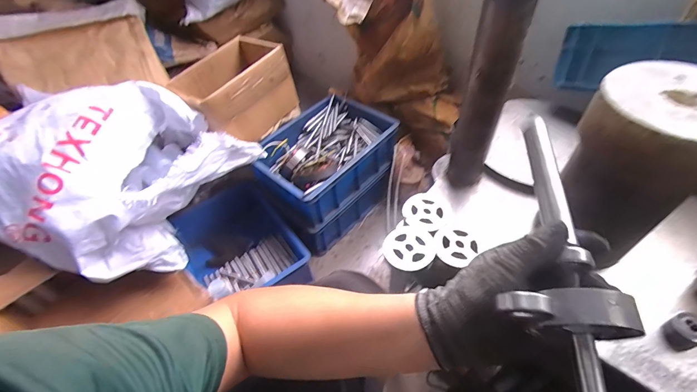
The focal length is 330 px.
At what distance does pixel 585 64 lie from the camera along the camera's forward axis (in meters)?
0.658

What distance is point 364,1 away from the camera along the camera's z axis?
3.516 ft

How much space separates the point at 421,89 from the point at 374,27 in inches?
10.19

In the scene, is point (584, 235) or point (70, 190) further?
point (70, 190)

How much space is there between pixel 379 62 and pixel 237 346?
38.36 inches

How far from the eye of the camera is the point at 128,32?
1312 millimetres

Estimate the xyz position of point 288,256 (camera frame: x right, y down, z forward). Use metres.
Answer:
(-0.191, 0.191, 1.040)

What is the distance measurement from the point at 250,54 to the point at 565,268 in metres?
1.091

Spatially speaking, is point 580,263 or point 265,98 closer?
point 580,263

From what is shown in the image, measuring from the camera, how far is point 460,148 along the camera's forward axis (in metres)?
0.599

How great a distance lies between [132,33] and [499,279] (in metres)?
1.607

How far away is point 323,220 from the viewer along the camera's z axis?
0.973 metres

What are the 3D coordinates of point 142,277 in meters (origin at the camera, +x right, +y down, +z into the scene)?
(-0.555, 0.219, 0.884)

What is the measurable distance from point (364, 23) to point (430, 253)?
86.3 cm

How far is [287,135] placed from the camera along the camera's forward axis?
3.602 ft

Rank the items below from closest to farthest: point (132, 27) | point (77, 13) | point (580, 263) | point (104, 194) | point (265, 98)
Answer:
point (580, 263) < point (104, 194) < point (265, 98) < point (77, 13) < point (132, 27)

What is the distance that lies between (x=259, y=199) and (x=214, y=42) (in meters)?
0.815

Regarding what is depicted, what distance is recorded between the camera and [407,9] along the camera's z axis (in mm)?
1023

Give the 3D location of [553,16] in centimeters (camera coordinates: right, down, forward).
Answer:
(56.6, -49.5, 91.0)

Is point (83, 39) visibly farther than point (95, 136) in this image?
Yes

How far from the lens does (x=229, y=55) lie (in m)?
1.044

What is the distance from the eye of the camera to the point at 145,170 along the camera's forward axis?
35.55 inches

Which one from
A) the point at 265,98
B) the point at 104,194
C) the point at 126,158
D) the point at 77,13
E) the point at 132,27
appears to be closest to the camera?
the point at 104,194
